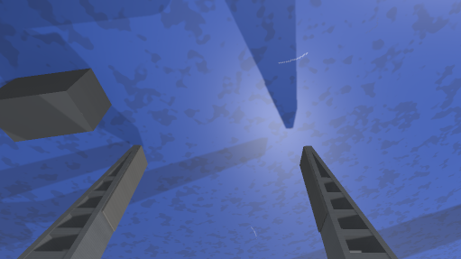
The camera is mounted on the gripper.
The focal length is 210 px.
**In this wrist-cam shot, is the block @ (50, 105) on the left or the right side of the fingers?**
left

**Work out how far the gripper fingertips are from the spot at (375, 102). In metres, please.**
0.086

